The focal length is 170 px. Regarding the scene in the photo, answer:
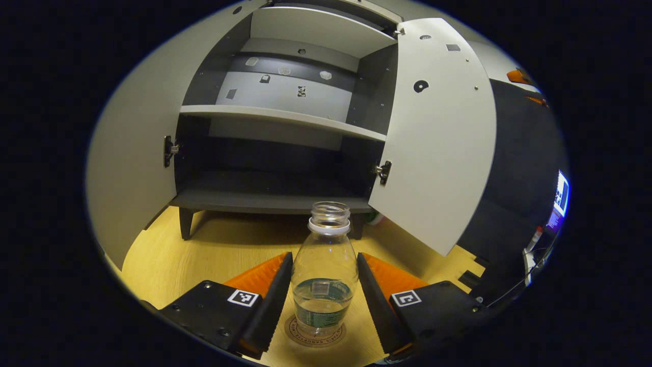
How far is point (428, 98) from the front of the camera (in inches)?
9.48

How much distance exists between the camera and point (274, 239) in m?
0.377

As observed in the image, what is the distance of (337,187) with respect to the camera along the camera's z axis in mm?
497

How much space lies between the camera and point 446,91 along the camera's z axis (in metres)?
0.195

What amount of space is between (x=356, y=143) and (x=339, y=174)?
138 millimetres

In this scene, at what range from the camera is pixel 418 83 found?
253 mm

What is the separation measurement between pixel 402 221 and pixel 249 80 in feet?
2.143

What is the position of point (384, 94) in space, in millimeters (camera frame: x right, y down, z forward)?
(168, -297, 378)

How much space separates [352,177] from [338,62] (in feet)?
1.736

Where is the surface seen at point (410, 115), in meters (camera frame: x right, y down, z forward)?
(0.184, -0.175, 0.292)

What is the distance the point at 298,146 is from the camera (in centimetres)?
52.1

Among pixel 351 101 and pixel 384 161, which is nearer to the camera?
pixel 384 161

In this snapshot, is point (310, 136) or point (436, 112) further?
point (310, 136)

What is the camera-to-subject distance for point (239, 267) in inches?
10.32

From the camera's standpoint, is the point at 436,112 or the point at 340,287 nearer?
the point at 340,287

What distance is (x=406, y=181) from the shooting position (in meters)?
0.308

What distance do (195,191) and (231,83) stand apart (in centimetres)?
41.7

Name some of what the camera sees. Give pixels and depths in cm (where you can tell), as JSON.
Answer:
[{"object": "open cabinet", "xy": [277, 114], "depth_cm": 24.8}, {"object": "bottle", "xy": [324, 272], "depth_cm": 11.1}, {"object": "table", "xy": [214, 255], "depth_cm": 26.6}, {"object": "coaster", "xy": [315, 342]}]
